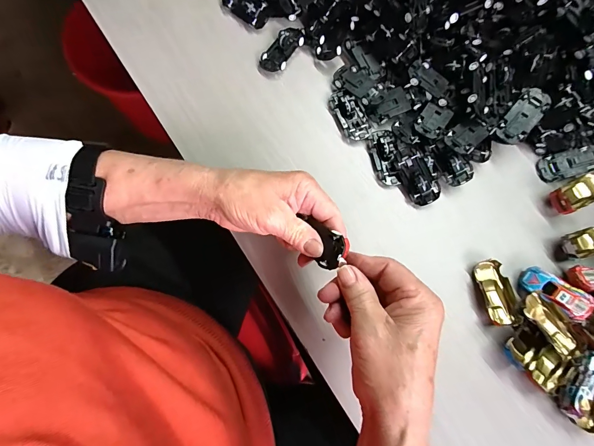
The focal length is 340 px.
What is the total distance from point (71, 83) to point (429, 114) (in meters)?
1.35

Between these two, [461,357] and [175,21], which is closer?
[461,357]

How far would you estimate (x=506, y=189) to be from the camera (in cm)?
37.6

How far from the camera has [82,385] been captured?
0.600ft

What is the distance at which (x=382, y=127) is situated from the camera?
384 mm

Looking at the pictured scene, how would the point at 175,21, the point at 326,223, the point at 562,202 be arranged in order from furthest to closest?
the point at 175,21
the point at 562,202
the point at 326,223

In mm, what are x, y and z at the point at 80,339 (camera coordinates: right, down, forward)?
(-127, 68, 199)

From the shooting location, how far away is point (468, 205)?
36.8cm

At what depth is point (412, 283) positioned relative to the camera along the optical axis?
240 millimetres

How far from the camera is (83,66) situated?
0.81 metres

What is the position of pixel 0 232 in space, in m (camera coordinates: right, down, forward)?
(-0.263, 0.008, 0.300)

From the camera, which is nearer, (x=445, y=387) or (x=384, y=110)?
(x=445, y=387)

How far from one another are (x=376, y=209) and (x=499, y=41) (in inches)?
9.33

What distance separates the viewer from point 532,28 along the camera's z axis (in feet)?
1.16

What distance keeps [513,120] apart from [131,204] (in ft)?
1.30

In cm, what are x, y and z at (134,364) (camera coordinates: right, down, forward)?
(-10.7, 9.3, 22.4)

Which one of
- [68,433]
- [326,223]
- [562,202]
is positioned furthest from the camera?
[562,202]

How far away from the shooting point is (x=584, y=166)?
0.38m

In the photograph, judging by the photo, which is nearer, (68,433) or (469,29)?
(68,433)

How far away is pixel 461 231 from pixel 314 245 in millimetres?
184

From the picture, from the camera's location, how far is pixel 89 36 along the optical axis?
78.0 centimetres

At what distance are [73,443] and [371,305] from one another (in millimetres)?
185

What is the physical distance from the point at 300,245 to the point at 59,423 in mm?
183
